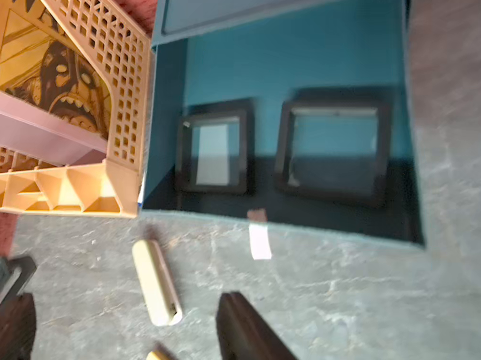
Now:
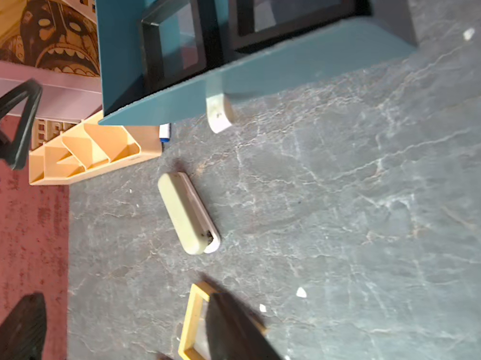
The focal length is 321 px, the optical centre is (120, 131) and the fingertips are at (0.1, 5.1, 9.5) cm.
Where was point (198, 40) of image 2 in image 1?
[238, 165]
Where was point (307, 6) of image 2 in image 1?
[342, 183]
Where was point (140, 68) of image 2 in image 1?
[173, 163]
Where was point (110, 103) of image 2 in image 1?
[150, 196]
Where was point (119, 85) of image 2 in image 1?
[155, 177]
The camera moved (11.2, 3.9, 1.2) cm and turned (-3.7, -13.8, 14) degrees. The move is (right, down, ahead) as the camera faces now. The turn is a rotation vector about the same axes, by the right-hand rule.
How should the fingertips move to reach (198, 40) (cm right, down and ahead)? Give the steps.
In image 1: (238, 165)
Lens distortion: small
Corrected for the turn = (238, 165) rotated by (3.7, 13.8, -14) degrees = (338, 104)
Parallax in x = 338 - 198 = 140 px
Pixels from centre = 338 - 120 = 218 px
Depth = (focal length × move right - pixels from centre × move ahead) / parallax = (321 × 11.2 - 218 × 1.2) / 140 = (3595.2 - 261.6) / 140 = 3333.6 / 140 = 23.8 cm
Right of the camera ≈ 5.8 cm
Down from the camera ≈ -6.3 cm
Offset = (right, down, depth) - fingertips = (5.8, -6.3, 23.8) - (0.1, 5.1, 9.5) = (5.7, -11.4, 14.3) cm
If I closed now, would that point be between the fingertips? no
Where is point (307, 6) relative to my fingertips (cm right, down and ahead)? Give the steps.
In image 1: (342, 183)
Lens distortion: small
Corrected for the turn = (342, 183) rotated by (3.7, 13.8, -14) degrees = (486, 93)
Parallax in x = 486 - 307 = 179 px
Pixels from centre = 486 - 120 = 366 px
Depth = (focal length × move right - pixels from centre × move ahead) / parallax = (321 × 11.2 - 366 × 1.2) / 179 = (3595.2 - 439.2) / 179 = 3156 / 179 = 17.6 cm
Right of the camera ≈ 10.3 cm
Down from the camera ≈ -6.4 cm
Offset = (right, down, depth) - fingertips = (10.3, -6.4, 17.6) - (0.1, 5.1, 9.5) = (10.2, -11.5, 8.1) cm
If I closed now, would that point be between the fingertips? no
